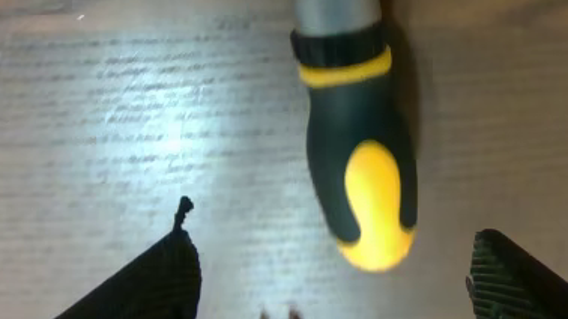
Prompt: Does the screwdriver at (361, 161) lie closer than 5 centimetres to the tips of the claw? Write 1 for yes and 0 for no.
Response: 1

